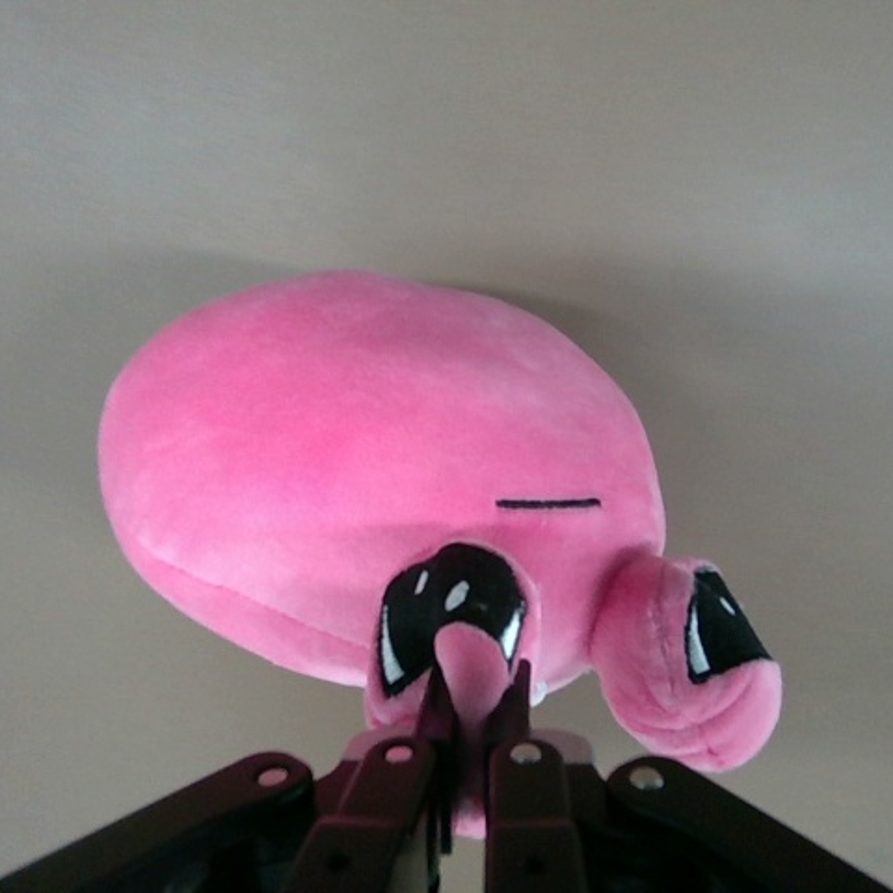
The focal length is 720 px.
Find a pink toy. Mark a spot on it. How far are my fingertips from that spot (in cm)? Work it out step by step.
Where the fingertips would meet: pixel (479, 727), depth ≈ 16.4 cm
Pink toy: pixel (376, 475), depth ≈ 19.1 cm
Forward = object depth − fingertip depth = 19.1 − 16.4 = 2.7 cm
Right of the fingertips ≈ -2.9 cm
Down from the fingertips ≈ -5.7 cm
Distance = √(forward² + right² + down²) = √(2.7² + (-2.9)² + (-5.7)²) = 6.9 cm
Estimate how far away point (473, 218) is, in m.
0.332
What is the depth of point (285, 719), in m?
0.399
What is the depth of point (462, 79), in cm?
31.3
